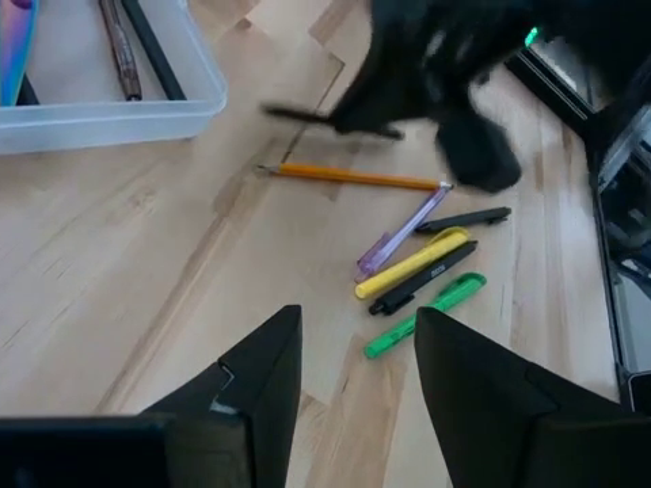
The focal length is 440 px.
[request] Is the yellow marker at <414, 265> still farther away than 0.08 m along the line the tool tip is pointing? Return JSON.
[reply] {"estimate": true}
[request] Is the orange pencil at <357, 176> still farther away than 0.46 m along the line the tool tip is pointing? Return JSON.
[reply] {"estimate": false}
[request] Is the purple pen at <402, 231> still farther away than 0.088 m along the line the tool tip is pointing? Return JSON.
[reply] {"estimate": true}
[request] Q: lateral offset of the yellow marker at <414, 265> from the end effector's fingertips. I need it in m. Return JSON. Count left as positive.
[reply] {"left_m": -0.055}
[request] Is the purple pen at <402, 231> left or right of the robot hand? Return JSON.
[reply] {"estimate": "right"}
